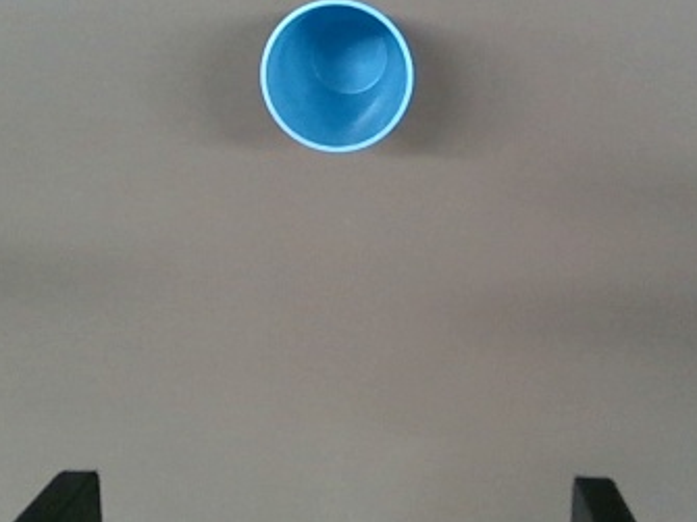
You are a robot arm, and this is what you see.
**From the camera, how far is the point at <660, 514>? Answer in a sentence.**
The distance between the lens and the point at <660, 514> is 0.603 meters.

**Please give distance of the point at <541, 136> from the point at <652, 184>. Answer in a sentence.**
The point at <652, 184> lies at a distance from the point at <541, 136> of about 0.081 meters.

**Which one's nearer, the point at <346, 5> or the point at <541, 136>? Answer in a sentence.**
Comparing the point at <346, 5> and the point at <541, 136>, the smaller distance from the camera belongs to the point at <346, 5>.

